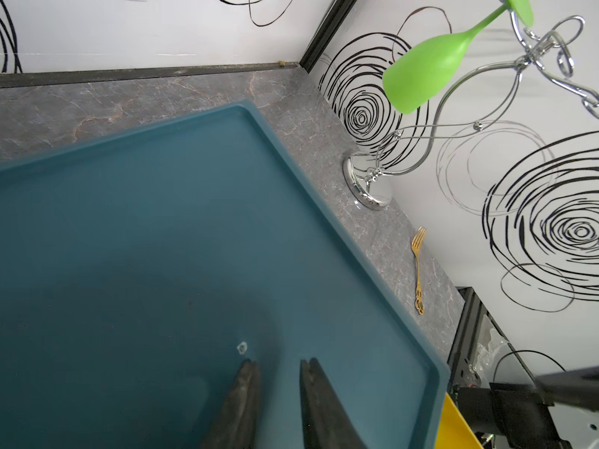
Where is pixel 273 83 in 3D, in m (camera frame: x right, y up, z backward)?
(-0.061, 0.304, -0.576)

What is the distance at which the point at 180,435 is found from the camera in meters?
0.078

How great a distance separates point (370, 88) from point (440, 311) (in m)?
0.537

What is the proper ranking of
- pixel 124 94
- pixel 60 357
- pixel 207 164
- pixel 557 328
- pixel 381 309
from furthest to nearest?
pixel 557 328 > pixel 124 94 > pixel 381 309 > pixel 207 164 > pixel 60 357

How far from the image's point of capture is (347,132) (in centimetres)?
67.7

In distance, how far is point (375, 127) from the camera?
703 mm

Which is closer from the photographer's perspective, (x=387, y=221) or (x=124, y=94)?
(x=124, y=94)

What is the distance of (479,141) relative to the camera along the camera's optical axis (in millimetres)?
588

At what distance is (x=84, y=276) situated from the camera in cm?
8.0

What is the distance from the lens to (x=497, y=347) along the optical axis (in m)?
0.658

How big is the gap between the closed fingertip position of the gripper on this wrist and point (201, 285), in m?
0.043

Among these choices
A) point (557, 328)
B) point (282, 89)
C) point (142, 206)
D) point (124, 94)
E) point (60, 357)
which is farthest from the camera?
point (557, 328)

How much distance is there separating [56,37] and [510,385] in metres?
0.808

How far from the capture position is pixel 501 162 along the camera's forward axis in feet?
1.897

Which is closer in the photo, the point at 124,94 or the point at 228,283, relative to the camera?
the point at 228,283

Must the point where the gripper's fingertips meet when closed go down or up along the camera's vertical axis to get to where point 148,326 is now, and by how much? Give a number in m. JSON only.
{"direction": "up", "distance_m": 0.017}

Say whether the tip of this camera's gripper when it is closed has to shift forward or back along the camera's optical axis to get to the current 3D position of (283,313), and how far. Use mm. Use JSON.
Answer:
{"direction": "forward", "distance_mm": 21}

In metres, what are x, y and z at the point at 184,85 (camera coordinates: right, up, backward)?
(-0.202, 0.227, -0.422)

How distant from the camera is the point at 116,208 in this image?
94 mm

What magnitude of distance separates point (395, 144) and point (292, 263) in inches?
25.63

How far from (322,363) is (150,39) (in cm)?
50.2

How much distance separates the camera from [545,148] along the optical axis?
0.533 meters

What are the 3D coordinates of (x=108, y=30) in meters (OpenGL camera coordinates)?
(-0.273, 0.261, -0.339)

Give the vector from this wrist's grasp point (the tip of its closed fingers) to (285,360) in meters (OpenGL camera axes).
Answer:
(0.001, -0.003, -0.012)

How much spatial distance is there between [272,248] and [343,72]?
707 mm

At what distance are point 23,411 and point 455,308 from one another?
73.5cm

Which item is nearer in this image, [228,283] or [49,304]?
[49,304]
